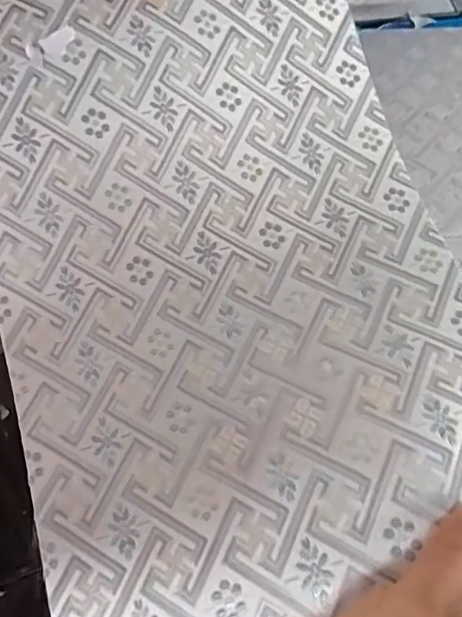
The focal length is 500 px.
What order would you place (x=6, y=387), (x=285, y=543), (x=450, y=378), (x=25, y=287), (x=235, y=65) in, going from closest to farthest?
(x=285, y=543) → (x=450, y=378) → (x=25, y=287) → (x=235, y=65) → (x=6, y=387)

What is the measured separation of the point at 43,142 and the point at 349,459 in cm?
25.2

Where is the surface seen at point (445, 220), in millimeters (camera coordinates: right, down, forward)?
(190, -76, 445)

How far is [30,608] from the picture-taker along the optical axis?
437mm

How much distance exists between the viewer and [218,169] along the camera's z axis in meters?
0.320

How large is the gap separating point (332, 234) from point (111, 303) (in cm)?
14.4

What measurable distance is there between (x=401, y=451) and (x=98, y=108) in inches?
10.26

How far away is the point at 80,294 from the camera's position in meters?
0.297

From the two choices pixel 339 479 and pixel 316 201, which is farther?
pixel 316 201

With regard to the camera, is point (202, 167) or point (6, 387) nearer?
point (202, 167)

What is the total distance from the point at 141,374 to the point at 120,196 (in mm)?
110

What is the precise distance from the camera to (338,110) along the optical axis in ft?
1.103

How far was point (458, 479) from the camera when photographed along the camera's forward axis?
0.760ft

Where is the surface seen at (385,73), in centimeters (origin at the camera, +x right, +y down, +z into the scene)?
(16.0, -23.9, 52.7)

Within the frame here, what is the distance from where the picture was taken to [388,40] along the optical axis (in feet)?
1.802

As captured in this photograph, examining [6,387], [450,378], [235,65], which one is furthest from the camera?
[6,387]

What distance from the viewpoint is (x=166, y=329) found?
0.967 feet

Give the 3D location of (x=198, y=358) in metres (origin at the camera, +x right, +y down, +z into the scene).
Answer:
(-0.018, 0.030, 0.285)

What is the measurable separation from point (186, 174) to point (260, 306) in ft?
0.311

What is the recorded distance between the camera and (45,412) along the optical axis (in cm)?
27.4

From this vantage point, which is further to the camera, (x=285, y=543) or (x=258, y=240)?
(x=258, y=240)

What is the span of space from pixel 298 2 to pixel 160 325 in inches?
9.11

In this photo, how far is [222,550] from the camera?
234mm
